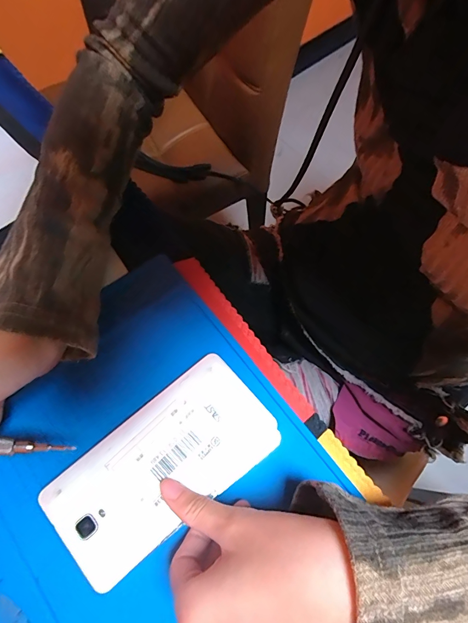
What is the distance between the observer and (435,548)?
142 millimetres

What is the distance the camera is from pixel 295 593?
139 millimetres

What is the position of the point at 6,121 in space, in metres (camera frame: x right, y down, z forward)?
(-0.217, -0.180, 0.349)

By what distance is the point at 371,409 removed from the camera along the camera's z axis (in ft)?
1.33

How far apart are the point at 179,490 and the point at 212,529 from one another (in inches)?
1.37

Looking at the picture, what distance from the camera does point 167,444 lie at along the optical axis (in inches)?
8.90

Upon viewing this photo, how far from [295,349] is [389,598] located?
34.3 centimetres

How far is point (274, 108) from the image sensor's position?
0.61m

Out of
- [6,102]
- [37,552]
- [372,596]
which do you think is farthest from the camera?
[6,102]

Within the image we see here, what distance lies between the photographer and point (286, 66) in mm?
549

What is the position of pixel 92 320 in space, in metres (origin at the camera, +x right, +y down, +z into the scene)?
(-0.099, 0.007, 0.248)

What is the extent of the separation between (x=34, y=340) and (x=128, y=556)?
13.9 centimetres

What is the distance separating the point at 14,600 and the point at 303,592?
180 mm

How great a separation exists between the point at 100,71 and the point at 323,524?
351 millimetres

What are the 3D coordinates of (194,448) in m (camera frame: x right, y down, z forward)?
(-0.025, 0.090, 0.225)

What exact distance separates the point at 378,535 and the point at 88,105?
0.34 metres

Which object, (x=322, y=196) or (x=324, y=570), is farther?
(x=322, y=196)

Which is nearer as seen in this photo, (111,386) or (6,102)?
(111,386)

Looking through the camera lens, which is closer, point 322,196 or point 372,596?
point 372,596

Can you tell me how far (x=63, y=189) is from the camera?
0.25m

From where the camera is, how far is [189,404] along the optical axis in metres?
0.24

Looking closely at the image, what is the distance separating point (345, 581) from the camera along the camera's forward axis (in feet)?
0.44

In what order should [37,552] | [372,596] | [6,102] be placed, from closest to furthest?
[372,596]
[37,552]
[6,102]
